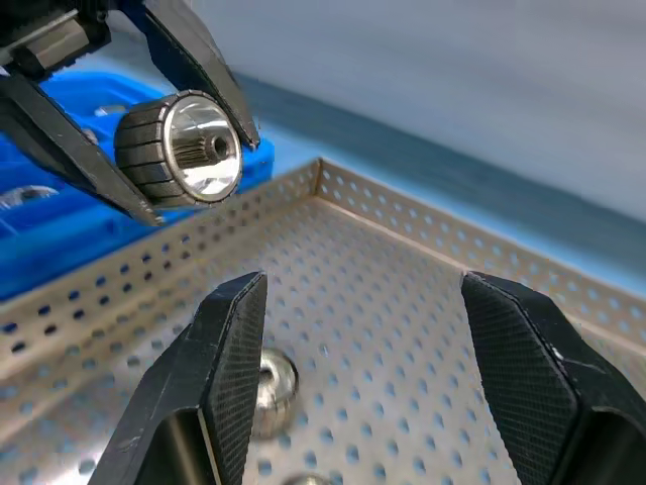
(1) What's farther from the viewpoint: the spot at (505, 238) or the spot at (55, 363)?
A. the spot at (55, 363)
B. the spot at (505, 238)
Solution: B.
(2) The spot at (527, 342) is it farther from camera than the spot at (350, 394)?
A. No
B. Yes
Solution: A.
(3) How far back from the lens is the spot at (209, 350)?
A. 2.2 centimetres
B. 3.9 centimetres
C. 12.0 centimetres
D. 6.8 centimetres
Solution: D.
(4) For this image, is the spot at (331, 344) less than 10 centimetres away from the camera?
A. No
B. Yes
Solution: A.
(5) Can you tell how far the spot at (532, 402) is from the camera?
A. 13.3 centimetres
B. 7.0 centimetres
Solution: B.
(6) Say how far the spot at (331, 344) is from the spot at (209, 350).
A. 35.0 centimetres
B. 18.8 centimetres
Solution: B.
